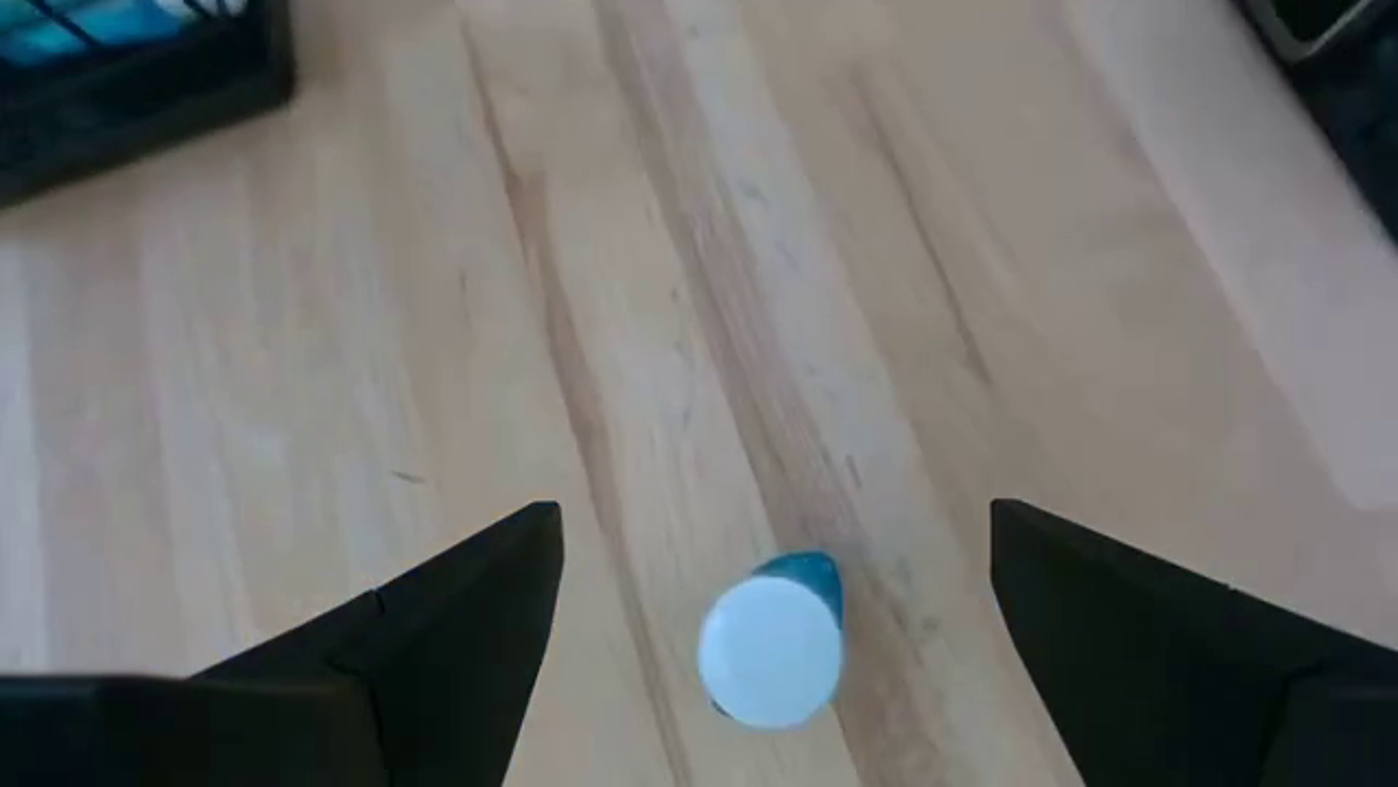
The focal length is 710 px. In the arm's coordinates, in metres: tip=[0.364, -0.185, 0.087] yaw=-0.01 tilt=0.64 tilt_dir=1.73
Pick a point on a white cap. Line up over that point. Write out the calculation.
White cap: pixel (769, 637)
Where the gripper would land: (784, 560)
Offset right in the image: about 0.000 m
Offset up in the image: about -0.017 m
Image right, in the arm's axes = (cos(yaw), sin(yaw)) = (cos(-0.01), sin(-0.01)) = (1.000, -0.010)
Image up, in the arm's axes = (-sin(yaw), cos(yaw)) = (0.010, 1.000)
Move = offset right * image right + offset up * image up = 0.000 * (1.000, -0.010) + (-0.017) * (0.010, 1.000) = (0.000, -0.017) m
Target = tip + move = (0.364, -0.185) + (0.000, -0.017) = (0.364, -0.202) m
Length of the move = sqrt(0.000^2 + (-0.017)^2) = 0.017 m
Lined up to begin with (within 0.02 m)? 0.017 < 0.02, so yes
